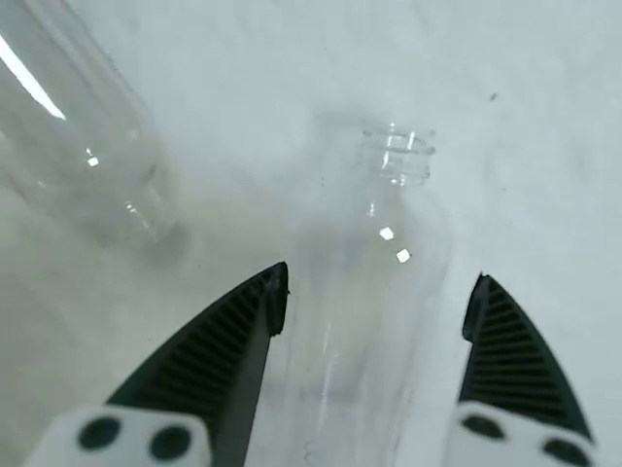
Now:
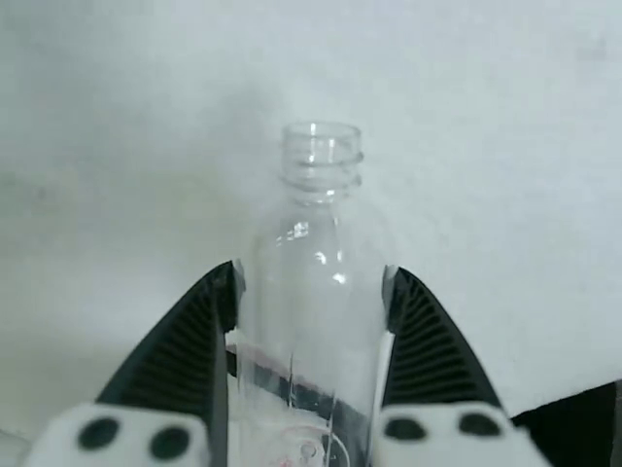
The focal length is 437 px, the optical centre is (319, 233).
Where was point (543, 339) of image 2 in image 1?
out of view
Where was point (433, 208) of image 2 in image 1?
out of view
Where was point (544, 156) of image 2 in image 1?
out of view
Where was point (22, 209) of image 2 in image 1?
hidden
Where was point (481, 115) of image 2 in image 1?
out of view
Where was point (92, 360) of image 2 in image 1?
out of view
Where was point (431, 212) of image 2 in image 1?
out of view
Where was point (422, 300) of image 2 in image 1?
on the gripper
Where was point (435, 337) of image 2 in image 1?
on the gripper
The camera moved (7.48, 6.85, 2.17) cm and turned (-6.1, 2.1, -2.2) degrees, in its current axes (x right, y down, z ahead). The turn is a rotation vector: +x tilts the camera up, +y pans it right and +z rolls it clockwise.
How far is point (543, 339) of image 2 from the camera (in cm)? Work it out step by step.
In image 1: out of view, so can't triangulate
Depth ≈ 20.4 cm
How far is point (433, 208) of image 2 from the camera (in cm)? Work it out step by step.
In image 1: out of view, so can't triangulate
Depth ≈ 16.9 cm
